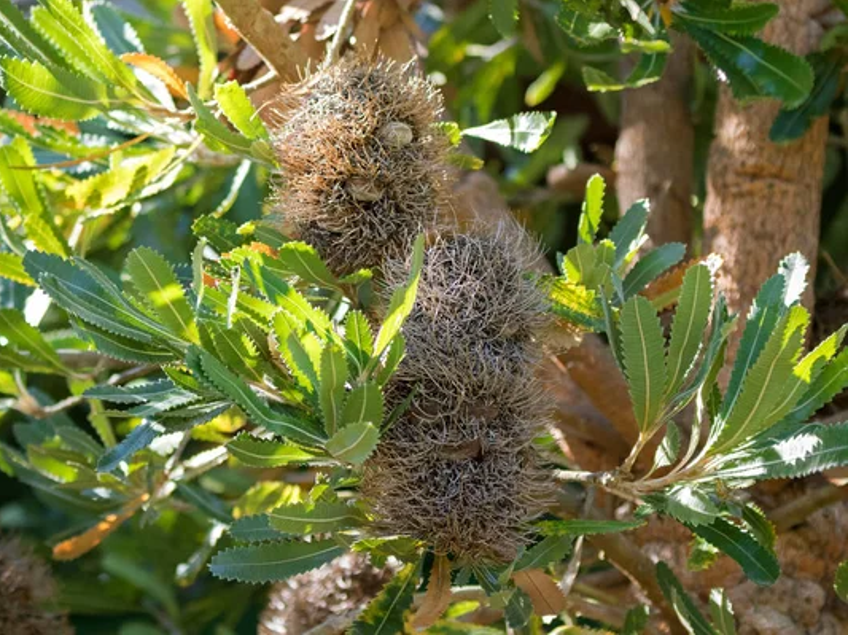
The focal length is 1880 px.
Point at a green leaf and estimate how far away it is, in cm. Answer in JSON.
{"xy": [762, 385], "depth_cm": 97.7}
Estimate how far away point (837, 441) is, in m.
0.98
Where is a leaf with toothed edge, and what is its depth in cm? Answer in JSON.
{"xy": [274, 560], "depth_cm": 101.9}
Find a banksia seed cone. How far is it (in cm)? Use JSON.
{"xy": [468, 403], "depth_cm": 98.2}
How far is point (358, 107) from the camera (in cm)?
104.2
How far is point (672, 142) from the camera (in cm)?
152.1
